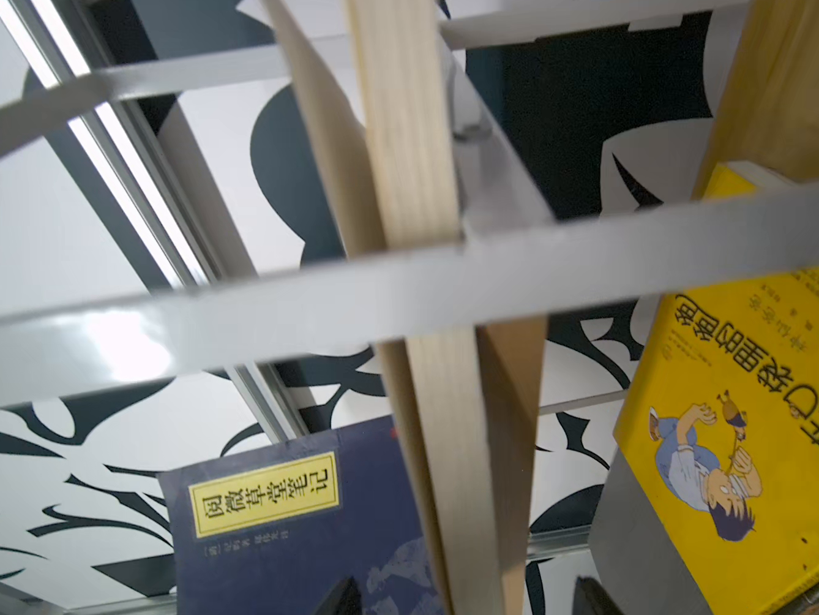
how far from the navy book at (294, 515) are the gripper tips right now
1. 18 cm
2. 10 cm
1
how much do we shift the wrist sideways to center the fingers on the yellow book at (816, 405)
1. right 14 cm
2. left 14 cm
1
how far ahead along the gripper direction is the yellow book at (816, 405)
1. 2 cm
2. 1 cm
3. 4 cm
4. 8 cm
4
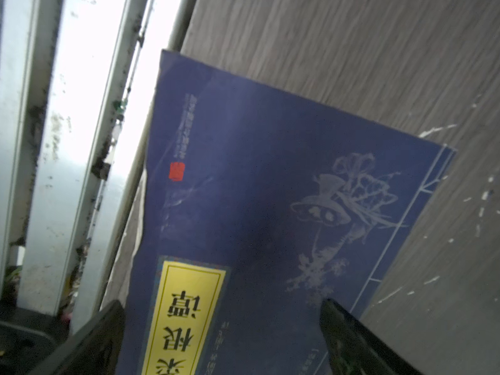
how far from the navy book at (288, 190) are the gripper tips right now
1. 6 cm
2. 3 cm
1
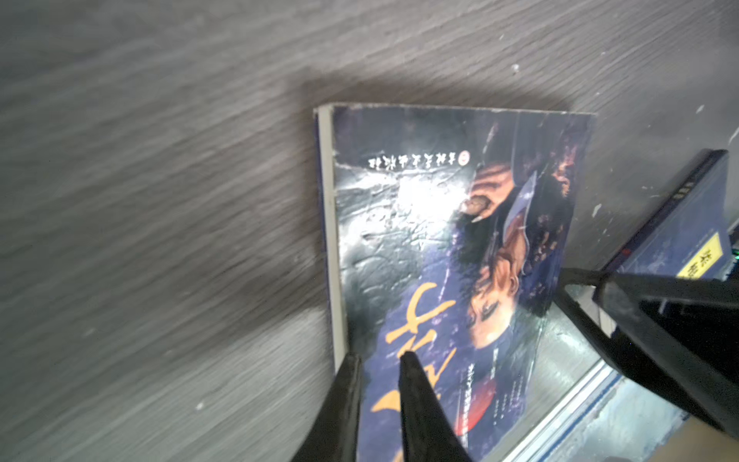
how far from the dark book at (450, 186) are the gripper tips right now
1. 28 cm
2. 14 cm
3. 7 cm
3
